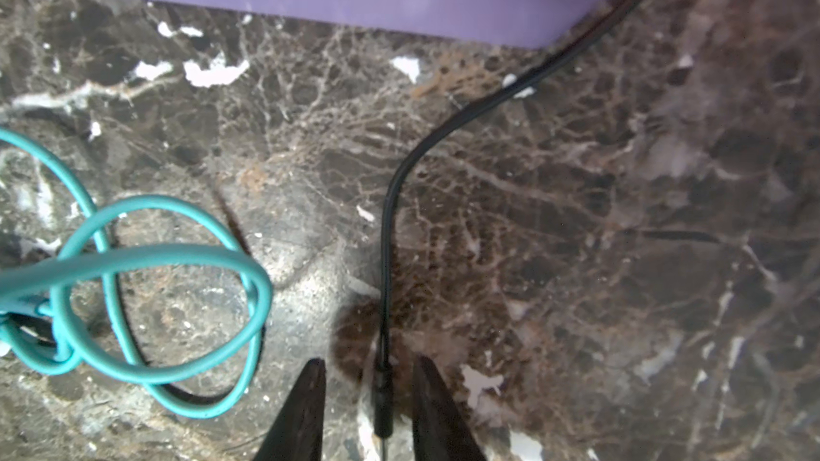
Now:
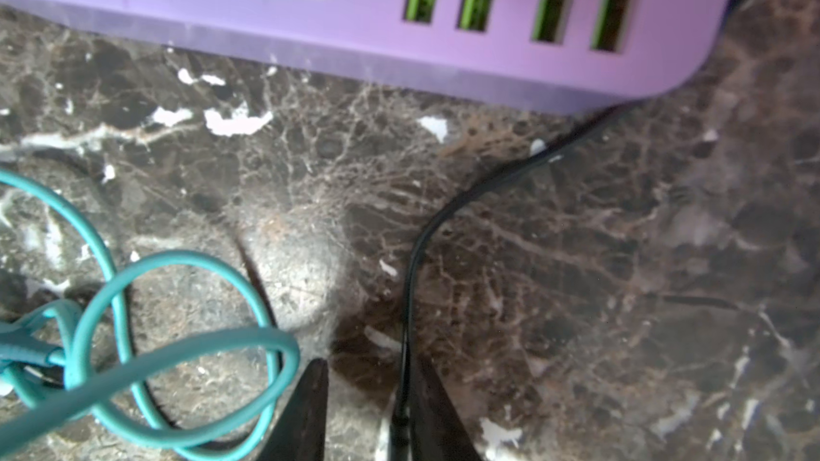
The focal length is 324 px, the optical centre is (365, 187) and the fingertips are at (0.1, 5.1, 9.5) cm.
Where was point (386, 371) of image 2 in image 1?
[366, 319]
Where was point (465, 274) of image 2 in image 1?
[441, 217]
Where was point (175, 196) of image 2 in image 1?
[157, 150]
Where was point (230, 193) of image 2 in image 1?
[210, 145]
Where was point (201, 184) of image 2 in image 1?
[182, 136]
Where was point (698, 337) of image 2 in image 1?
[680, 273]
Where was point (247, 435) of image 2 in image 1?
[231, 389]
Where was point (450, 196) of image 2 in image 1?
[424, 136]
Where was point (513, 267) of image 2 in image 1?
[489, 207]
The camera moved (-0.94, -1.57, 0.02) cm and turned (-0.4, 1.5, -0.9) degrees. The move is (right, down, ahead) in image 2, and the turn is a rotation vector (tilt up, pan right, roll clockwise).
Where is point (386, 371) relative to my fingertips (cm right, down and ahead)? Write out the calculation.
Match in image 1: (366, 319)
Lens distortion: small, but non-square pixels can throw off triangulation
Estimated depth ≈ 10.0 cm
Right of the camera ≈ 0.7 cm
Down from the camera ≈ 5.3 cm
From the fingertips = (right, down, depth) - fingertips = (0.7, 5.3, 10.0) - (0.1, 5.1, 9.5) = (0.6, 0.2, 0.5) cm
Is that point where the fingertips would close? yes
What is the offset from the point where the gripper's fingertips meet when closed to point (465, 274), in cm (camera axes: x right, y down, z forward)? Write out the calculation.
Match in image 1: (441, 217)
Lens distortion: small
Without the rotation = (441, 217) rotated by (0.4, -1.5, 0.9) degrees = (432, 216)
Shift in y = 216 - 274 = -58 px
Pixels from centre = 216 - 187 = 29 px
Depth = (focal length · move down - pixels from centre · move ahead) / shift = (324 · (-1.57) - 29 · 0.02) / (-58) = (-508.68 - 0.58) / (-58) = -509.26 / (-58) = 8.8 cm
Right of the camera ≈ 2.7 cm
Down from the camera ≈ 2.2 cm
From the fingertips = (right, down, depth) - fingertips = (2.7, 2.2, 8.8) - (0.1, 5.1, 9.5) = (2.6, -2.9, -0.7) cm
Is that point where the fingertips would close? no
